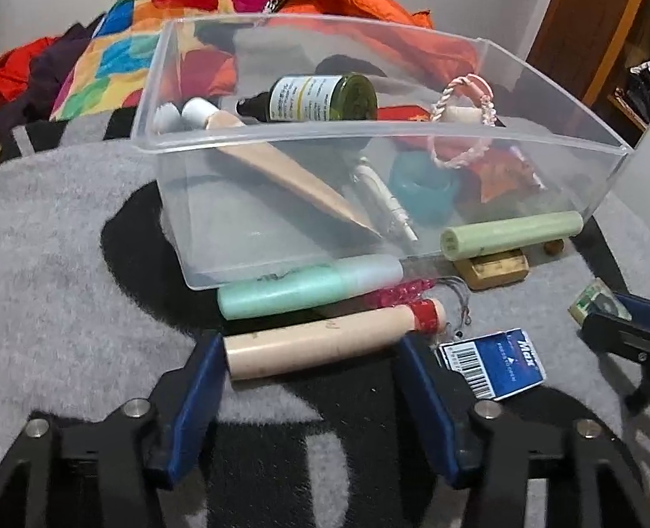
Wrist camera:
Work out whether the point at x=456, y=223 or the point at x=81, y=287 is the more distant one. point at x=456, y=223
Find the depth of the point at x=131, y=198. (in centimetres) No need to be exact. 16
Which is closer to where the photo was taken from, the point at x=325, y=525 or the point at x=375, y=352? point at x=325, y=525
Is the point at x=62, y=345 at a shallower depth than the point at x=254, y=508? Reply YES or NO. NO
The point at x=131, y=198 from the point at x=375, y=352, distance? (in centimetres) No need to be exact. 14
